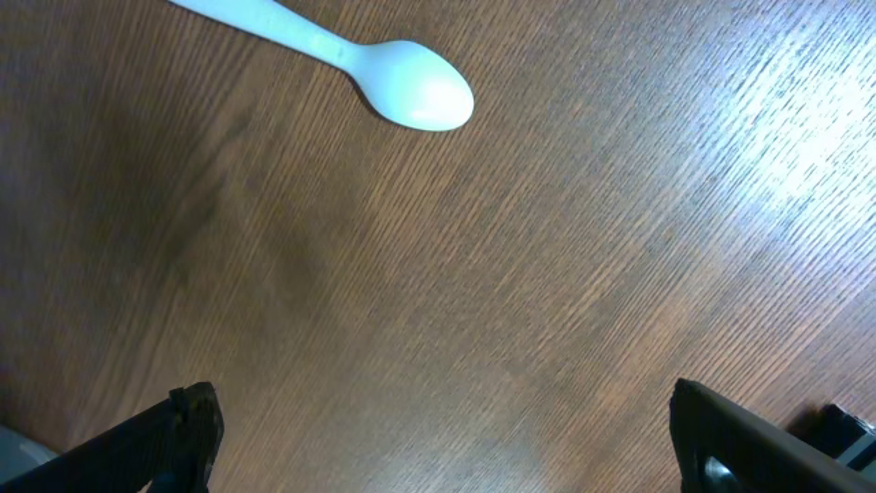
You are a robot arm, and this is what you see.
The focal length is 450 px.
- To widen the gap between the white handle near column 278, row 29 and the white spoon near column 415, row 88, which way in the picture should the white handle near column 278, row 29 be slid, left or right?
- Left
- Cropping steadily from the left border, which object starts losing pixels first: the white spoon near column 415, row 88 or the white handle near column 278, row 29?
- The white handle
